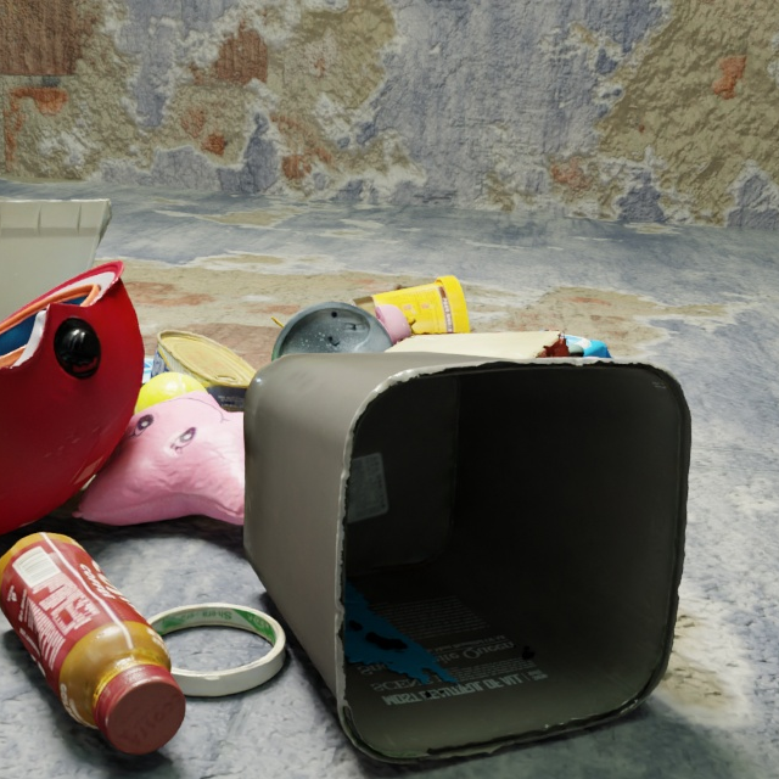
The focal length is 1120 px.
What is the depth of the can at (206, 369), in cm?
105.7
